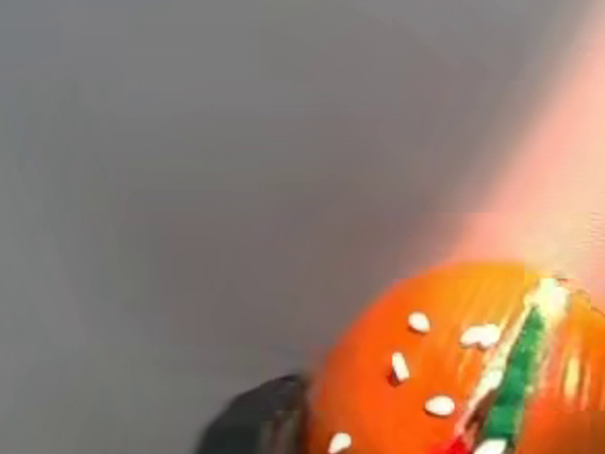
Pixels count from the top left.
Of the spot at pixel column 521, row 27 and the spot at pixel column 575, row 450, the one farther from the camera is the spot at pixel column 521, row 27.
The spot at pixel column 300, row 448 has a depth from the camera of 3in.
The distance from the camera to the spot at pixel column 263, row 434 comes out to 3in.
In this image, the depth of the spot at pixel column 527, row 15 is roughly 5in.
